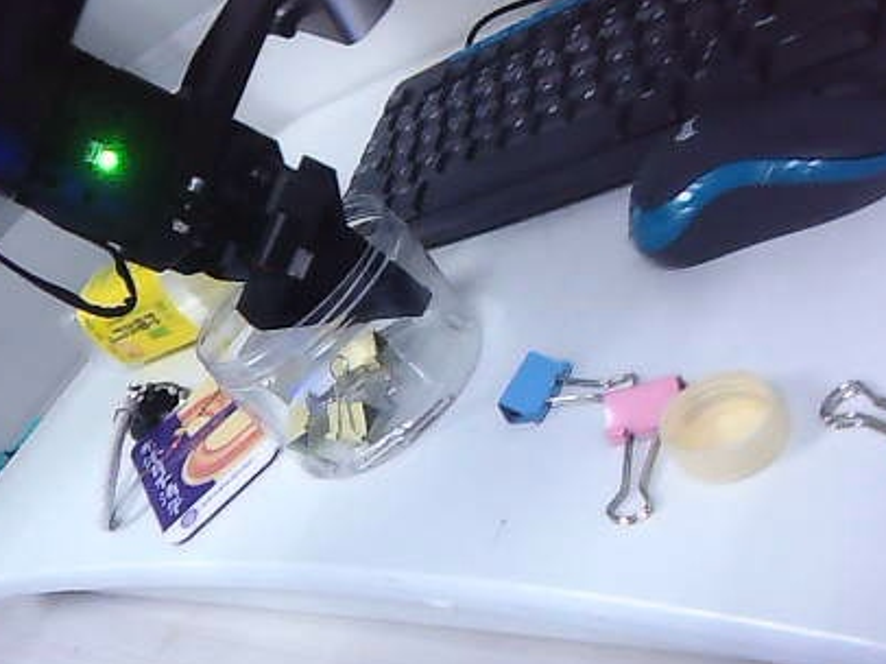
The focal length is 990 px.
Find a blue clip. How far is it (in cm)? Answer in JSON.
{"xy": [540, 378], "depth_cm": 35.1}
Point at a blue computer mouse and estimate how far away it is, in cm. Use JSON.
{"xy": [753, 171], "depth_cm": 31.6}
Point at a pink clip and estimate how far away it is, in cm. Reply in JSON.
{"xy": [631, 407], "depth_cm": 30.8}
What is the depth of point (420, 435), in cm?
39.0
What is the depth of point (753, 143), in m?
0.318
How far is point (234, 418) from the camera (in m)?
0.494
